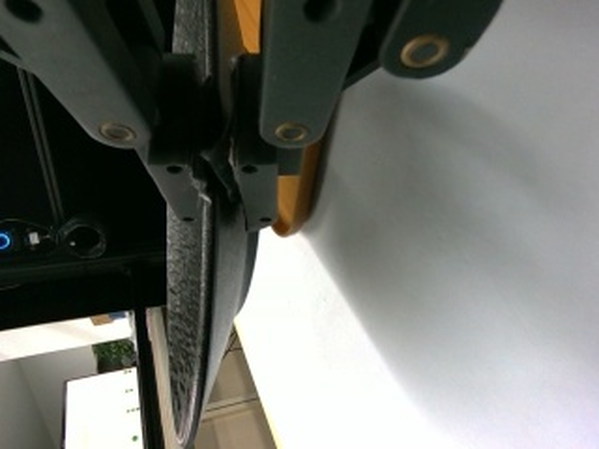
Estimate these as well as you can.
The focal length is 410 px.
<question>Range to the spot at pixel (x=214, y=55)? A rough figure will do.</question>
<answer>0.09 meters</answer>
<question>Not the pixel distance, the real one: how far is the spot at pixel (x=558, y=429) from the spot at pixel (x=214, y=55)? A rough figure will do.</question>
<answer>0.15 meters</answer>
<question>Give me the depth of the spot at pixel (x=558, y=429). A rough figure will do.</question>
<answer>0.13 meters</answer>
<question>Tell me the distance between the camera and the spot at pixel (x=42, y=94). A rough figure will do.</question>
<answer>1.12 meters</answer>
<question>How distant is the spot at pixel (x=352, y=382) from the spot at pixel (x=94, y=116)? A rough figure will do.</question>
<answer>0.23 meters</answer>
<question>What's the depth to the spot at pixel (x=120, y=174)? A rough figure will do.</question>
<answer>1.24 meters</answer>
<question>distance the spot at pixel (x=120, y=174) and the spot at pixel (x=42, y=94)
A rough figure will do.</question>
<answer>0.32 meters</answer>
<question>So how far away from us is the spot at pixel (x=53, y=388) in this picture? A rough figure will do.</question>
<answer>2.62 meters</answer>
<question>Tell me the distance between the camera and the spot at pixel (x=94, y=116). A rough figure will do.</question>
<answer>0.06 meters</answer>
